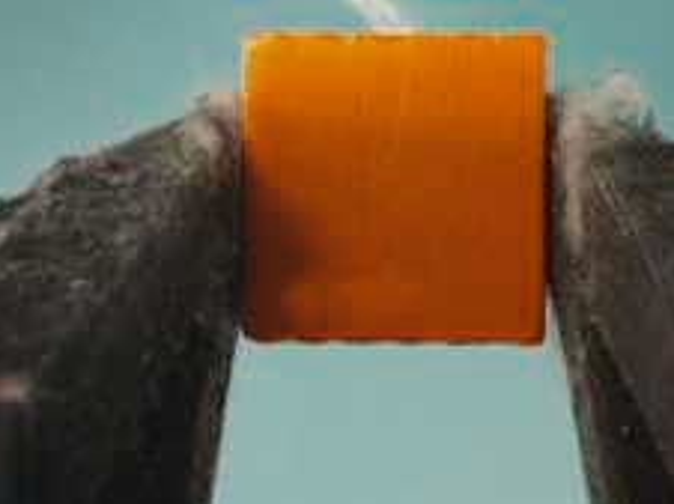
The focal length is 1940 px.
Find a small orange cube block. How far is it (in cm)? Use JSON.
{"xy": [395, 147], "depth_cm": 14.1}
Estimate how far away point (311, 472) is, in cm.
32.1
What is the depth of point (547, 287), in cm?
14.8
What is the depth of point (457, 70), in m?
0.141
